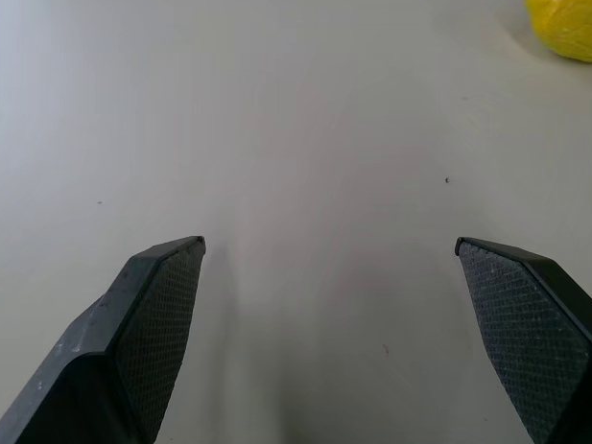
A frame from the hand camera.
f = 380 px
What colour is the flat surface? The flat surface is a pale greyish white.
I need to know if the lemon at (569, 25) is closer than 0.4 metres to the camera. Yes or no? Yes
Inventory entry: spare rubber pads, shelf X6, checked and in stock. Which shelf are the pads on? Shelf X6
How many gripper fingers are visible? Two gripper fingers
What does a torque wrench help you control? It helps you control how tightly a bolt or nut is fastened.
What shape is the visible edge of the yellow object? The visible edge of the yellow object is rounded.
How far off is the point at (296, 356) from whoever took this picture? The point at (296, 356) lies at roughly 0.102 metres from the camera.
